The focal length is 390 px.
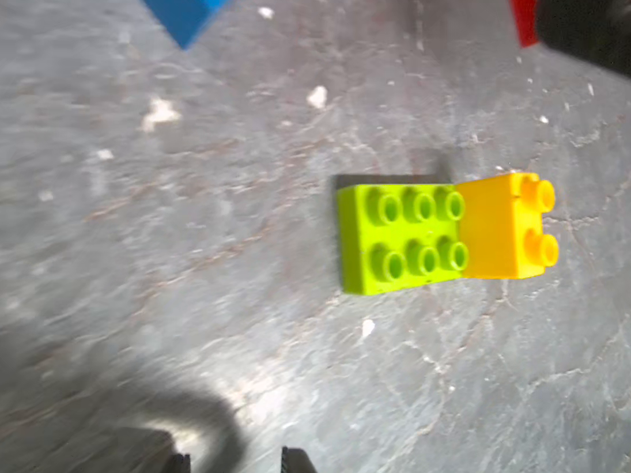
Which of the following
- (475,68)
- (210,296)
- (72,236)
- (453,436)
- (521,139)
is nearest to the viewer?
(72,236)

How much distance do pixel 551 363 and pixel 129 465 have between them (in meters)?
0.200

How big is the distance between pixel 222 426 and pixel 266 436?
0.015m

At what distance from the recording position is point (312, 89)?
4.91 inches

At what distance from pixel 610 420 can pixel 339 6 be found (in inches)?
9.94

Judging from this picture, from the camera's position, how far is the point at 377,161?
14.2 cm

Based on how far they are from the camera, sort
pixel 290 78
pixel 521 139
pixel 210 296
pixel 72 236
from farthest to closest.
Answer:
1. pixel 521 139
2. pixel 290 78
3. pixel 210 296
4. pixel 72 236

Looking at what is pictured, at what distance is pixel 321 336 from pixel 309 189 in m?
0.042

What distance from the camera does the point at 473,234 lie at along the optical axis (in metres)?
0.146

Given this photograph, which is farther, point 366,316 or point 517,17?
point 366,316

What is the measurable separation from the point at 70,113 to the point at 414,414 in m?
0.140

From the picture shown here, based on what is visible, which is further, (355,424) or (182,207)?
(355,424)

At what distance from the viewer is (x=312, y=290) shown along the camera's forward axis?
120 millimetres

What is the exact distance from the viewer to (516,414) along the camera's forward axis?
18.7cm

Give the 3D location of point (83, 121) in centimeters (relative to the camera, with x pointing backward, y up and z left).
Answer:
(-8.0, 2.5, 5.2)

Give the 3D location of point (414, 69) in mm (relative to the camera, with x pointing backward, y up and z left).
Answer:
(-158, 57, -34)

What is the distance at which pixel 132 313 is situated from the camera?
0.276 feet

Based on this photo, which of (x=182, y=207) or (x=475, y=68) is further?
(x=475, y=68)

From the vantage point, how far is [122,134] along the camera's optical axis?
0.281 feet

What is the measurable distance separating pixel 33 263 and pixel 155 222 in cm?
2.8

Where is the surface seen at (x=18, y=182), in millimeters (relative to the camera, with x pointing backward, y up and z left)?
(-71, 11, 62)

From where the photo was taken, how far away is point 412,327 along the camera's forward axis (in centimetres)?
14.7

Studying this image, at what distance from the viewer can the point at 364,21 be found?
0.142m
